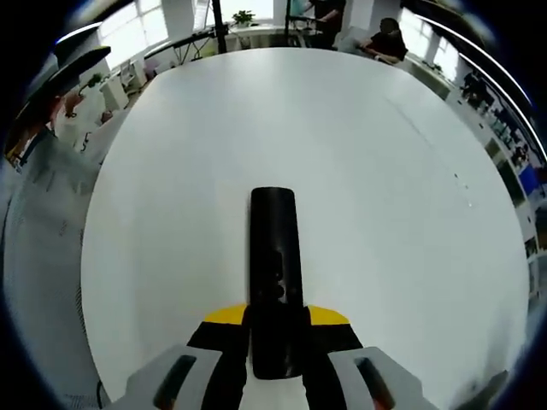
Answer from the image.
| farther from viewpoint the slim black remote control at pixel (275, 265) vs pixel (217, 264) | Pixel (217, 264) |
| distance from camera to pixel (302, 272) | 142 millimetres |
| extra depth of pixel (404, 161) over pixel (213, 266) | 55 millimetres |
| depth order pixel (255, 131) vs pixel (193, 228) - farther | Pixel (255, 131) |
| estimated depth of pixel (145, 274) | 137 millimetres |
